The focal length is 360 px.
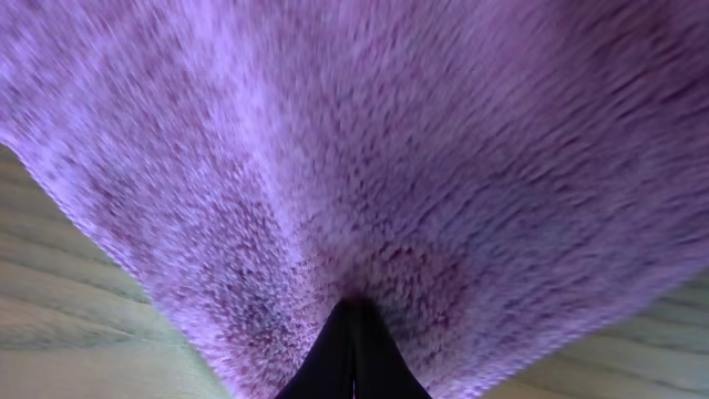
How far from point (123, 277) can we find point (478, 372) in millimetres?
104

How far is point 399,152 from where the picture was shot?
8.6 centimetres

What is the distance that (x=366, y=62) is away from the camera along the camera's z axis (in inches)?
3.22

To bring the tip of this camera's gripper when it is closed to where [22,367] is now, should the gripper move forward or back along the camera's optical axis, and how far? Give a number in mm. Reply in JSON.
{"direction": "forward", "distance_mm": 22}

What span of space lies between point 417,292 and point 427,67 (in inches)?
2.15

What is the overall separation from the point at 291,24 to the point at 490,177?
58mm

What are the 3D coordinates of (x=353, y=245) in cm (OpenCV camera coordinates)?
(0.1, 1.2, 9.2)

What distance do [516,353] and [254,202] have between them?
79mm

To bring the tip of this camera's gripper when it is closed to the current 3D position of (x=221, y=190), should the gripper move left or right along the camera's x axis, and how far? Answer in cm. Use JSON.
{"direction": "left", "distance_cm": 3.4}

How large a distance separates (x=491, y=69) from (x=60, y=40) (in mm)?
105

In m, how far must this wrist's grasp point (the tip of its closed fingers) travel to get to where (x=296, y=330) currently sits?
0.02

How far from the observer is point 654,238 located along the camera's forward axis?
0.08 meters

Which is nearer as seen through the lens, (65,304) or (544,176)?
(544,176)

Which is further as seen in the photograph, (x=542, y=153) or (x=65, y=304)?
(x=65, y=304)

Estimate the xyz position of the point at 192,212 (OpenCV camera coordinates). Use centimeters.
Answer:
(-4.2, 0.4, 9.6)

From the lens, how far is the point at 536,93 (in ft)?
0.26

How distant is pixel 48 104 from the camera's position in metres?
0.09

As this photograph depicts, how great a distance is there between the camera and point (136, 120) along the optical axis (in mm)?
92

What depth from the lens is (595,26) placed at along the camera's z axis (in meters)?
0.07

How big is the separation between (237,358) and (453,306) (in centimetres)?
6.4

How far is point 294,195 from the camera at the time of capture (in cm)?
9.2

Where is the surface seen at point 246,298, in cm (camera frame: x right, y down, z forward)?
(-2.9, 2.8, 10.0)

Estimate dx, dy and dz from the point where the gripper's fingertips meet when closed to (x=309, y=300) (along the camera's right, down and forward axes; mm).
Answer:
(-11, -7, 2)

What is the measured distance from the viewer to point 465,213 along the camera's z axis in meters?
0.09

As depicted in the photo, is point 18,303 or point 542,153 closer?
point 542,153
